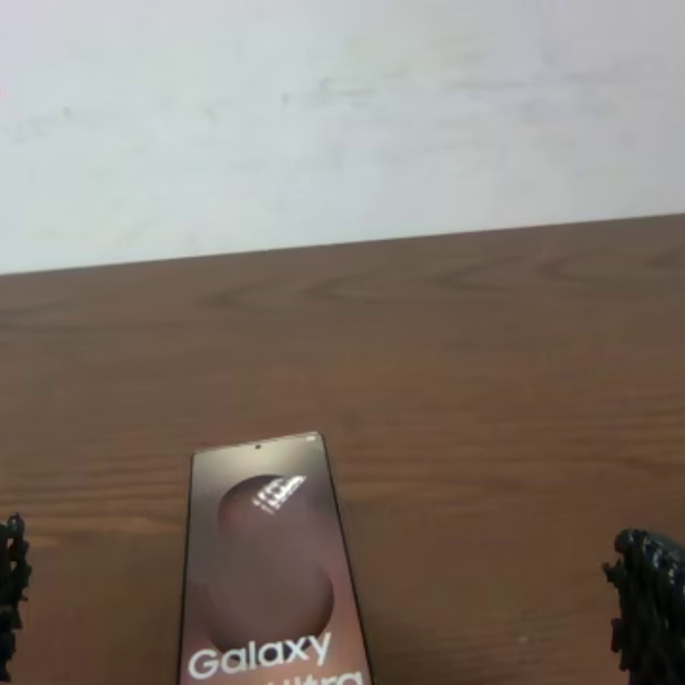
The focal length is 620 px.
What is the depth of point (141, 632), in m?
0.268
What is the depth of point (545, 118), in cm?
58.1
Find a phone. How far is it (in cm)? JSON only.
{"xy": [273, 626], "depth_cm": 25.9}
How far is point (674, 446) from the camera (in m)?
0.351
